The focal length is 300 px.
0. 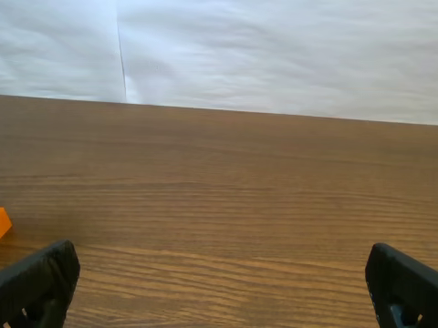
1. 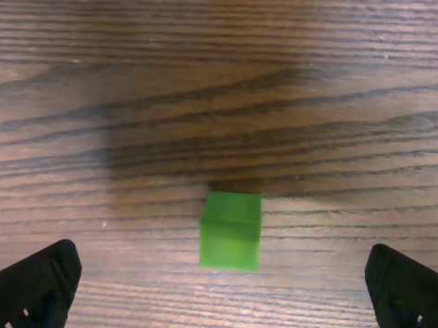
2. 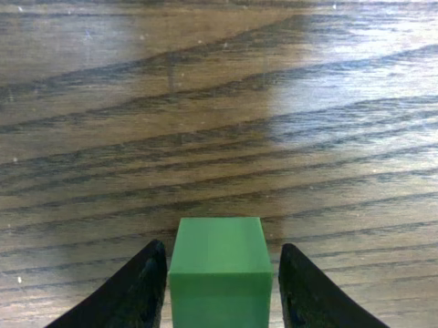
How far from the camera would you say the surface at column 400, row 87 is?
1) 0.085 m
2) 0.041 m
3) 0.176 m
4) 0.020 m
1)
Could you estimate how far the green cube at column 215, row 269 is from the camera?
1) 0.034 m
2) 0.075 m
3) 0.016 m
2)
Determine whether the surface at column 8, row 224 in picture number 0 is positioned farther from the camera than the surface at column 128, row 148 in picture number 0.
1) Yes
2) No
2)
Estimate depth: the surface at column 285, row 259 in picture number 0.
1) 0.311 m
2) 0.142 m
1)
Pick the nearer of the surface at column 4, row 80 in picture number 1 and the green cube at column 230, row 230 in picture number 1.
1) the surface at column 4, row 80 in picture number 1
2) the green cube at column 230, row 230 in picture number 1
2)
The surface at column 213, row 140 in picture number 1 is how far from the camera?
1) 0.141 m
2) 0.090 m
1)
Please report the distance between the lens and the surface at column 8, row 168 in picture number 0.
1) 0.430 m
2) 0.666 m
1)
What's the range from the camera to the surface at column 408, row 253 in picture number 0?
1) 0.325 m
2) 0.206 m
1)
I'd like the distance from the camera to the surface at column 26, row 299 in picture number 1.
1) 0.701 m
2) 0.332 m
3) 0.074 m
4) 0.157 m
3)
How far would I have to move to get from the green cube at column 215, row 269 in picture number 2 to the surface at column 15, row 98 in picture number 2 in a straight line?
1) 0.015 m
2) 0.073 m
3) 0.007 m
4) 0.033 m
2)
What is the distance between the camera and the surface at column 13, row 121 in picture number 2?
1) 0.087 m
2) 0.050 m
1)
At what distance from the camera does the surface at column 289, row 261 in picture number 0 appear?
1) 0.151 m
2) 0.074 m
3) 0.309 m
3)
